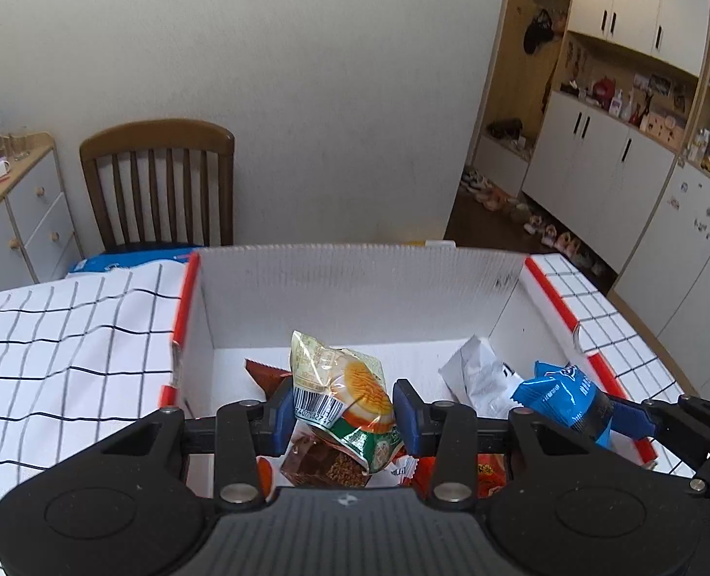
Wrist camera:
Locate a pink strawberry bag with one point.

The camera can't see the pink strawberry bag from here.

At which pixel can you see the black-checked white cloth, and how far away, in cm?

(59,345), 25.9 cm

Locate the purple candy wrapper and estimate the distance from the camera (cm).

I can't find the purple candy wrapper in this picture.

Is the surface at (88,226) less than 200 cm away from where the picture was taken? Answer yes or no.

Yes.

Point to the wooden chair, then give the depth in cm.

(161,179), 84.0 cm

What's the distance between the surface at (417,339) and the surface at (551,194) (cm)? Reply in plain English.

Straight-line distance, the surface at (417,339) to the surface at (551,194): 220.6 cm.

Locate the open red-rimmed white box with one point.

(350,281)

